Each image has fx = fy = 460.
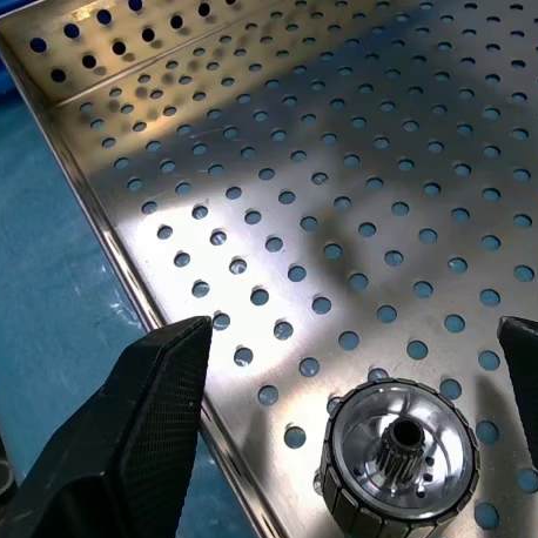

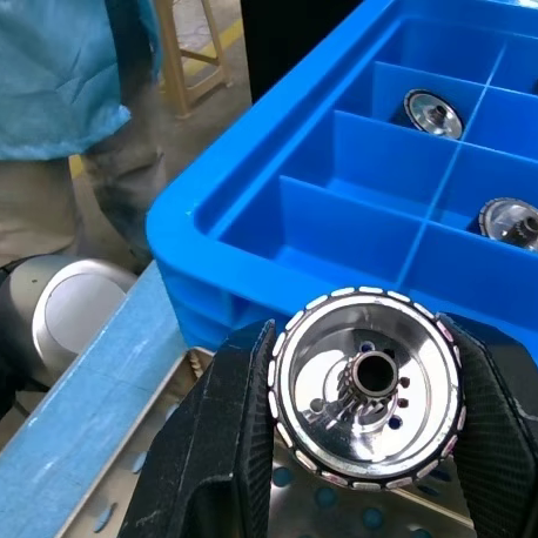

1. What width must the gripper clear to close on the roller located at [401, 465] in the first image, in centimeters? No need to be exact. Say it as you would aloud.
four centimetres
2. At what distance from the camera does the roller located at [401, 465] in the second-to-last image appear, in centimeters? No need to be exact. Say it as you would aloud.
ten centimetres
